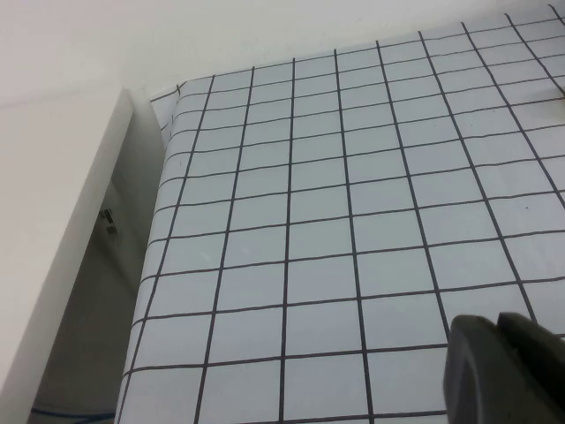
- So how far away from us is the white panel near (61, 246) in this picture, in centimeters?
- approx. 43.9 cm
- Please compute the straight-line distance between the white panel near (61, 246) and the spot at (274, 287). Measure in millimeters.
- approx. 186 mm
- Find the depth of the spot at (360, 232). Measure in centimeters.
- approx. 39.7 cm
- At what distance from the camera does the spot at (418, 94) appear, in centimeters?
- approx. 52.7 cm
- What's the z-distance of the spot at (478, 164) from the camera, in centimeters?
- approx. 42.4 cm
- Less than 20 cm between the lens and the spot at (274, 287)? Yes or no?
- no
